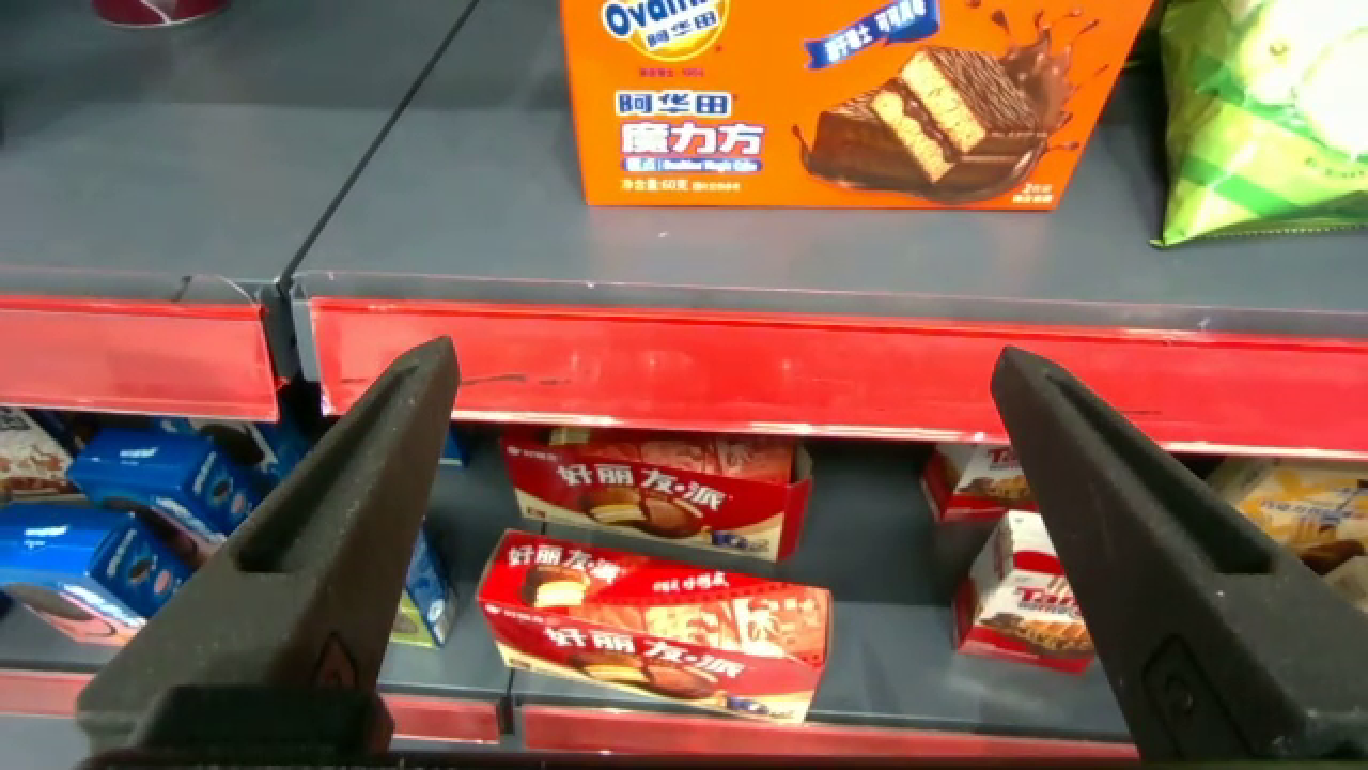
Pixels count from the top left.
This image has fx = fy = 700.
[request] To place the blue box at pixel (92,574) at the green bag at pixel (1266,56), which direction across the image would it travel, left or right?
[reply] right
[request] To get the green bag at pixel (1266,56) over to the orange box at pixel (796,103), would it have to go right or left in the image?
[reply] left
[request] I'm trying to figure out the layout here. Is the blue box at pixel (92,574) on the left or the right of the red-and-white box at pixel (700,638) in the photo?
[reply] left
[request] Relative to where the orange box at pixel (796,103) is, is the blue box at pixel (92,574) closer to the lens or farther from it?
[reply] farther
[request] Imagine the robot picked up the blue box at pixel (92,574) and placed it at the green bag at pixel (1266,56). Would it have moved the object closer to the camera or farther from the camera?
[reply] closer
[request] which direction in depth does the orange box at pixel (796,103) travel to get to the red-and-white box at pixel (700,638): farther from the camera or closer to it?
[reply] farther
